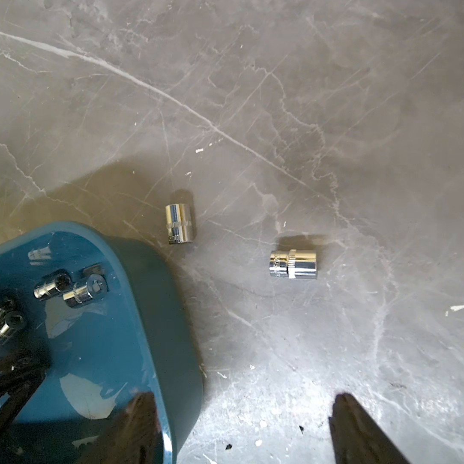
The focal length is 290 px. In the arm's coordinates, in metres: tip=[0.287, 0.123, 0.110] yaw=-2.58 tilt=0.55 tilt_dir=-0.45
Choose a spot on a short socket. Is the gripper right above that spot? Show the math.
Short socket: at (296, 263)
Spot straight below the gripper: (284, 323)
Error right in the picture ≈ 0.010 m
Error up in the picture ≈ 0.040 m
Picture right, in the arm's axes = (cos(yaw), sin(yaw)) = (cos(-2.58), sin(-2.58)) = (-0.846, -0.533)
Picture up, in the arm's axes = (-sin(yaw), cos(yaw)) = (0.533, -0.846)
Move = error right × picture right + error up × picture up = 0.010 × (-0.846, -0.533) + 0.040 × (0.533, -0.846) = (0.013, -0.039) m
Goal = tip + move = (0.287, 0.123) + (0.013, -0.039) = (0.300, 0.084) m
Distance to move = √(0.013² + (-0.039)²) = 0.041 m
Lined up (within 0.02 m)? 0.041 ≥ 0.02, so no
